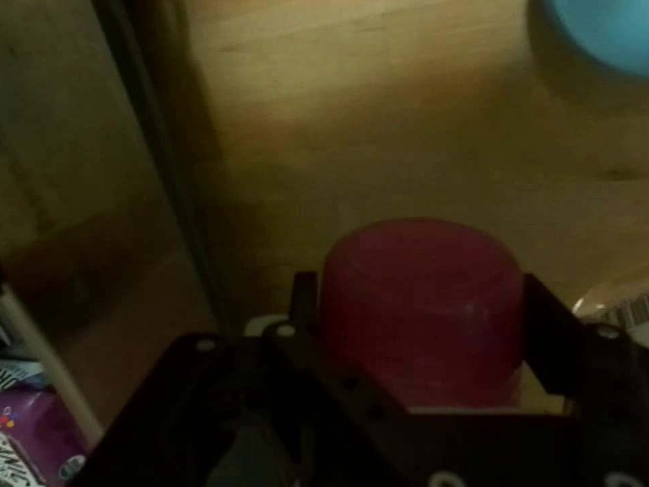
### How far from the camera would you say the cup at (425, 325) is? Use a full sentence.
In camera coordinates, the cup at (425, 325) has a depth of 0.130 m.

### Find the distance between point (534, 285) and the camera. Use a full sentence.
From the viewpoint of this photo, point (534, 285) is 0.152 m away.

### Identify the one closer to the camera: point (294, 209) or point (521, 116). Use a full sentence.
Measured from the camera, the closer of point (294, 209) and point (521, 116) is point (521, 116).

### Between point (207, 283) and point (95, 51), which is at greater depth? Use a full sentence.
Given point (207, 283) and point (95, 51), the farther one from the lens is point (207, 283).

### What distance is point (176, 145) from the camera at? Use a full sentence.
Looking through the camera, point (176, 145) is about 0.233 m away.

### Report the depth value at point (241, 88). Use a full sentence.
Seen from the camera, point (241, 88) lies at a depth of 0.209 m.

